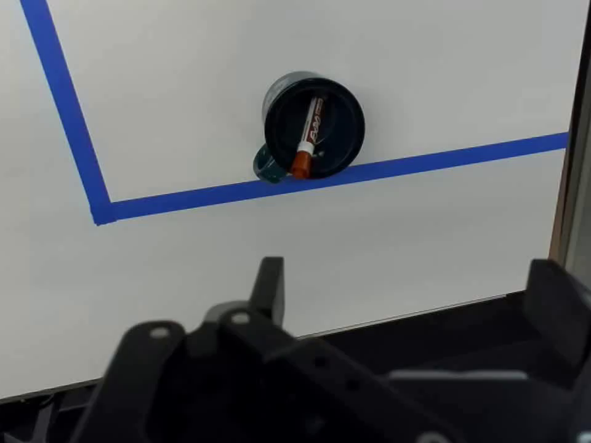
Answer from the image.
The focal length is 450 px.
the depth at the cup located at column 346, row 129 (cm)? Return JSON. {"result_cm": 48.5}
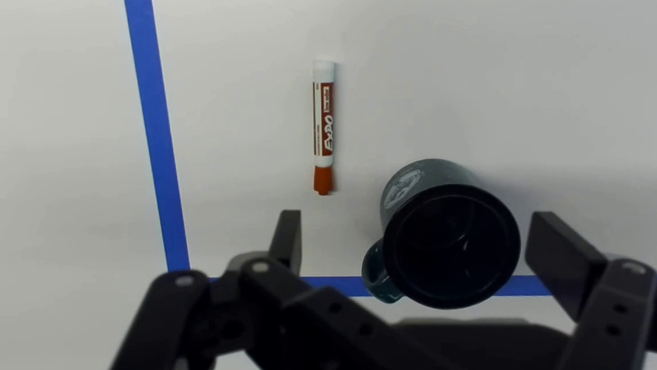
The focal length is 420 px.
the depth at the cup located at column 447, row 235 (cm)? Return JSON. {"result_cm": 39.8}
